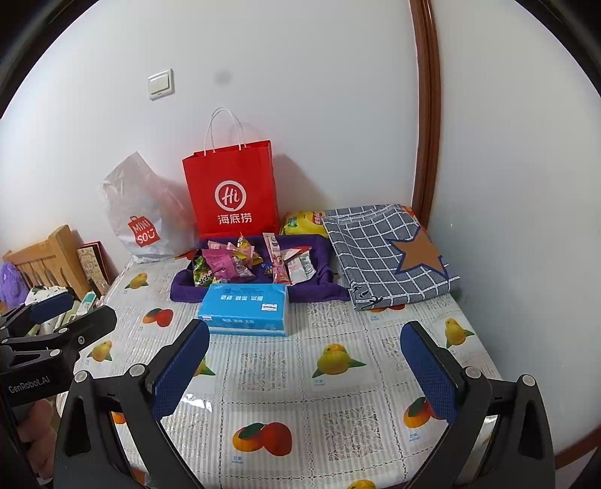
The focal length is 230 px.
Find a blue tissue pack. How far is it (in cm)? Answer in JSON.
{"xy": [255, 309], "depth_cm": 37.0}
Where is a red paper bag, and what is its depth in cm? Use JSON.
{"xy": [230, 182], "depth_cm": 53.2}
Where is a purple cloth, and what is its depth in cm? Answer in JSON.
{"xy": [320, 289], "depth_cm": 44.5}
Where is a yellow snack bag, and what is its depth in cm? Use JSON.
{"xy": [297, 223], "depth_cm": 64.1}
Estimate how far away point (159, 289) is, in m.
0.49
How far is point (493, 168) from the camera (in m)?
0.37
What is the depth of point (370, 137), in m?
0.61
